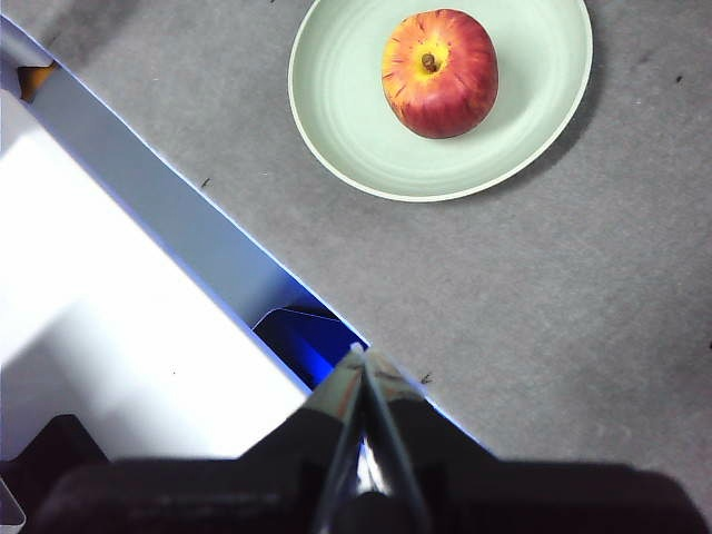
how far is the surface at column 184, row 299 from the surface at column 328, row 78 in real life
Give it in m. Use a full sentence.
The direct distance between the surface at column 328, row 78 and the surface at column 184, row 299 works out to 0.195 m.
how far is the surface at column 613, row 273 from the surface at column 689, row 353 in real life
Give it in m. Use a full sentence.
The direct distance between the surface at column 689, row 353 and the surface at column 613, row 273 works out to 0.059 m.
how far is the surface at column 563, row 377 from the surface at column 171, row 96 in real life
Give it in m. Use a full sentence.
The direct distance between the surface at column 171, row 96 and the surface at column 563, row 377 works out to 0.362 m.
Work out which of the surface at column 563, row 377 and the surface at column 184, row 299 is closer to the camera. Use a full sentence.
In the comparison between the surface at column 563, row 377 and the surface at column 184, row 299, the closer to the camera is the surface at column 563, row 377.
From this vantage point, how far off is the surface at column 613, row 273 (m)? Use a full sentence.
From the viewpoint of this photo, the surface at column 613, row 273 is 0.303 m away.
